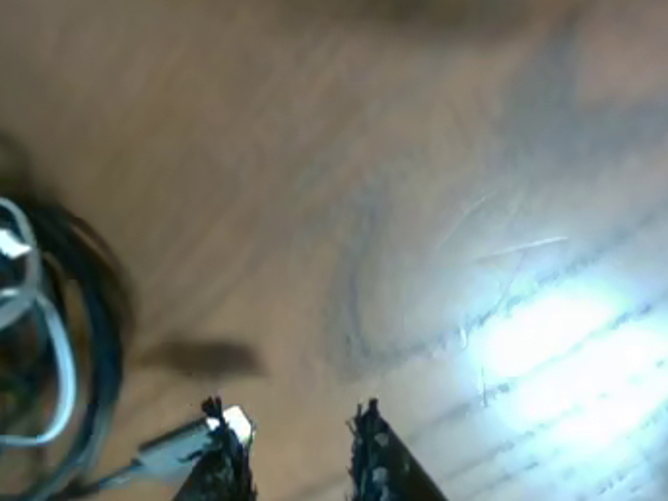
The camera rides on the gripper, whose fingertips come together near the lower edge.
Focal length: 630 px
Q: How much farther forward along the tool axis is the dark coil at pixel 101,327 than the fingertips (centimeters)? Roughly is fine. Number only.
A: 15
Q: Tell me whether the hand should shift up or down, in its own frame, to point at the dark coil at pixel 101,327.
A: down
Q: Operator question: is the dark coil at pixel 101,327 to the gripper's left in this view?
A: yes
